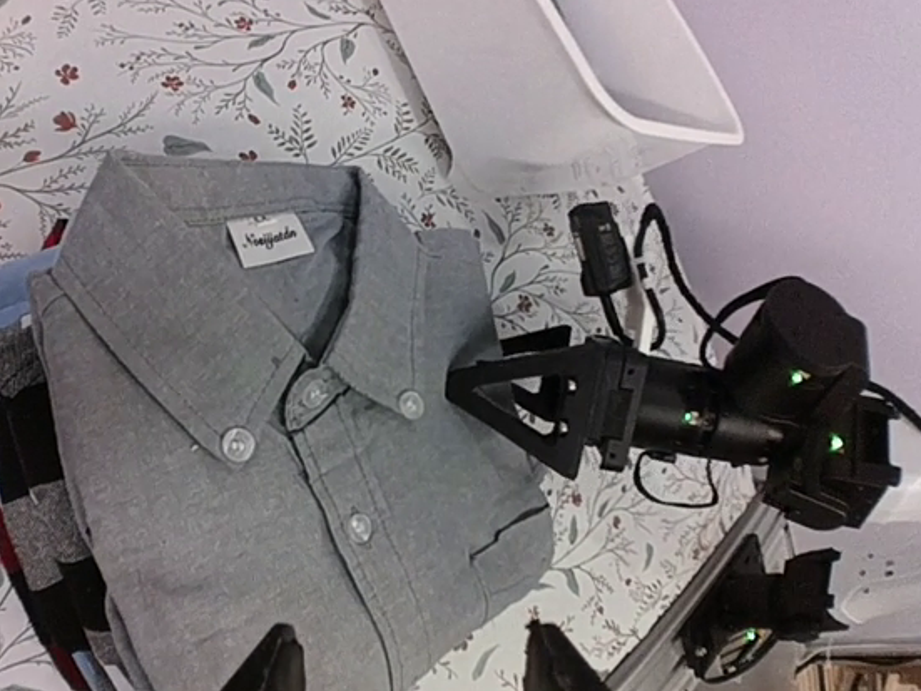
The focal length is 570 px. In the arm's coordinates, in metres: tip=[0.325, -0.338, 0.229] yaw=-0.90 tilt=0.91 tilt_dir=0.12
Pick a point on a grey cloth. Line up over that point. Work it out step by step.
Grey cloth: at (271, 459)
Spot straight below the gripper: (237, 584)
Gap right in the picture ≈ 0.012 m
Gap up in the picture ≈ 0.045 m
Picture right, in the arm's axes = (cos(yaw), sin(yaw)) = (cos(-0.90), sin(-0.90)) = (0.622, -0.783)
Picture up, in the arm's axes = (-sin(yaw), cos(yaw)) = (0.783, 0.622)
Move = gap right * picture right + gap up * picture up = 0.012 * (0.622, -0.783) + 0.045 * (0.783, 0.622) = (0.043, 0.019) m
Goal = tip + move = (0.325, -0.338) + (0.043, 0.019) = (0.368, -0.319) m
Distance to move = sqrt(0.043^2 + 0.019^2) = 0.047 m
Lined up before the move (within 0.02 m)? 0.047 >= 0.02, so no
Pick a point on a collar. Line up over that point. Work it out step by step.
Collar: at (147, 270)
Spot straight below the gripper: (237, 584)
Gap right in the picture ≈ -0.044 m
Gap up in the picture ≈ 0.102 m
Picture right, in the arm's axes = (cos(yaw), sin(yaw)) = (cos(-0.90), sin(-0.90)) = (0.622, -0.783)
Picture up, in the arm's axes = (-sin(yaw), cos(yaw)) = (0.783, 0.622)
Move = gap right * picture right + gap up * picture up = -0.044 * (0.622, -0.783) + 0.102 * (0.783, 0.622) = (0.052, 0.098) m
Goal = tip + move = (0.325, -0.338) + (0.052, 0.098) = (0.377, -0.240) m
Distance to move = sqrt(0.052^2 + 0.098^2) = 0.111 m
Lined up before the move (within 0.02 m)? 0.111 >= 0.02, so no
